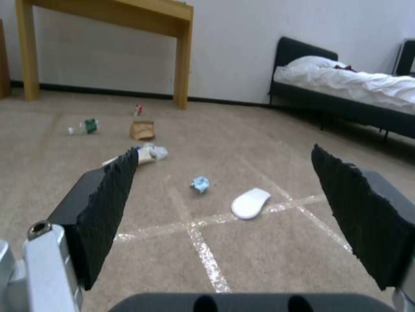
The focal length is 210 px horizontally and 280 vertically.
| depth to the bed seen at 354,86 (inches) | 86.8 |
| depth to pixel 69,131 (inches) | 48.7 |
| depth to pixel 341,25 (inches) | 143.5 |
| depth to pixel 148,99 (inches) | 96.4 |
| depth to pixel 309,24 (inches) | 131.3 |
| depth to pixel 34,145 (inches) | 42.7 |
